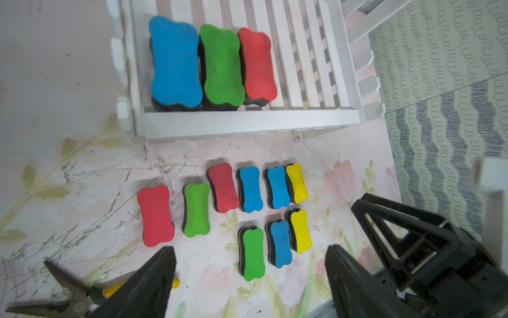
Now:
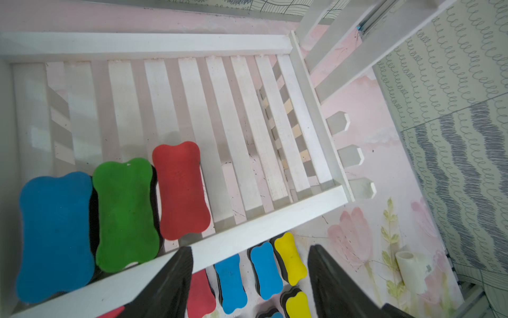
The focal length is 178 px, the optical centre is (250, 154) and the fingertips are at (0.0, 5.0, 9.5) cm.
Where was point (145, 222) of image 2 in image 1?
[235, 77]
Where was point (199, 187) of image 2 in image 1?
[270, 67]
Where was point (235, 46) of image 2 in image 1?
out of view
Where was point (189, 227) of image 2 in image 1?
[264, 93]
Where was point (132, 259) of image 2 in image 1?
[227, 99]
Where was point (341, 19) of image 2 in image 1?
out of view
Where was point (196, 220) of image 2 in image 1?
[269, 90]
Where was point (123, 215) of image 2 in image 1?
[221, 66]
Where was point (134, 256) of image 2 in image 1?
[229, 98]
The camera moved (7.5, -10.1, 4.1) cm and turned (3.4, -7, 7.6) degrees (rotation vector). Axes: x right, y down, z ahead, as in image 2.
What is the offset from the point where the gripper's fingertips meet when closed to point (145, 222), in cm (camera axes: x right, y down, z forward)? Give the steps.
Match in image 1: (235, 77)
Lens distortion: small, but non-square pixels can throw off triangulation
Depth by eye ≈ 12.9 cm
Right of the camera ≈ -7.6 cm
Down from the camera ≈ 4.6 cm
From the fingertips = (right, down, depth) − fingertips = (-7.6, 4.6, 12.9) − (0.0, 5.0, 9.5) = (-7.6, -0.4, 3.4) cm
Between the fingers? no
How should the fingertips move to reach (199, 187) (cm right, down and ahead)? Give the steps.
Match in image 1: (270, 67)
Lens distortion: small, but non-square pixels can throw off triangulation
Depth by eye ≈ 14.5 cm
Right of the camera ≈ -4.2 cm
Down from the camera ≈ 2.5 cm
From the fingertips = (right, down, depth) − fingertips = (-4.2, 2.5, 14.5) − (0.0, 5.0, 9.5) = (-4.2, -2.5, 5.0) cm
Between the fingers? no
